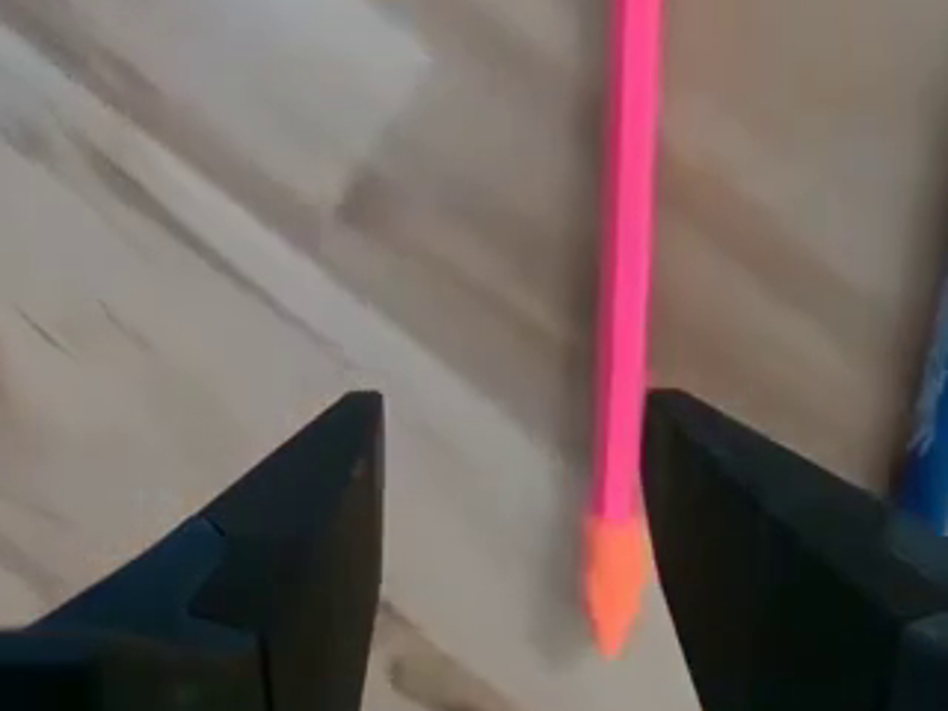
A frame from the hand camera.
which direction does the pink pencil @ (635, 143) have to move sideways to be centered in the pic?
left
Does pushing the gripper 10 cm ahead make its fingertips overshoot the pink pencil @ (635, 143)? Answer yes or no.
yes
